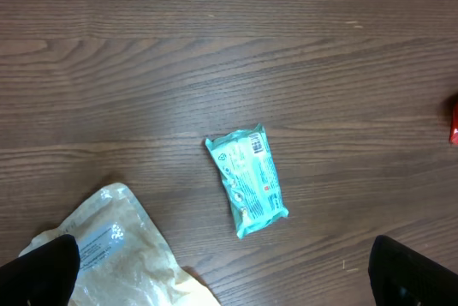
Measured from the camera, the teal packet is 0.350m away.
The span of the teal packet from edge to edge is 0.072m.
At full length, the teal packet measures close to 0.129m.
